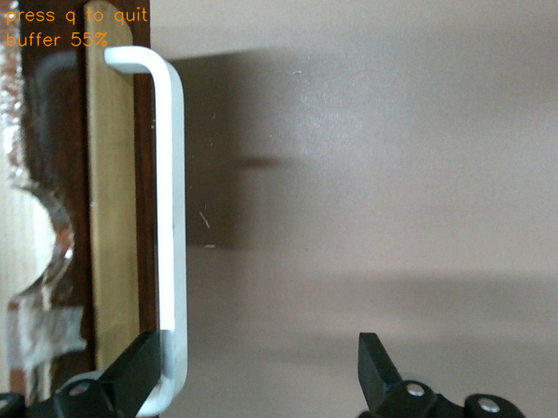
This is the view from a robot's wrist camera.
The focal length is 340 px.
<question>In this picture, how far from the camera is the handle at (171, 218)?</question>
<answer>14.6 centimeters</answer>
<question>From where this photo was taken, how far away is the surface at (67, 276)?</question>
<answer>13.6 centimeters</answer>
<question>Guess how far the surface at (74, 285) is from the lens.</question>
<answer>13.9 centimeters</answer>
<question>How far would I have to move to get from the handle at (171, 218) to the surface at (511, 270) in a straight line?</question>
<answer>24.2 centimeters</answer>
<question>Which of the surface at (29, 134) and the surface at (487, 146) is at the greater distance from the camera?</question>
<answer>the surface at (487, 146)</answer>
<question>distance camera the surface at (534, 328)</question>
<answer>24.5 centimeters</answer>
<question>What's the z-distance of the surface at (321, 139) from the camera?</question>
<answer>27.3 centimeters</answer>
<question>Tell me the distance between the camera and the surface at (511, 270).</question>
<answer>24.6 centimeters</answer>
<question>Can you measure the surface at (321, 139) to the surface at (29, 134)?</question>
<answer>19.7 centimeters</answer>
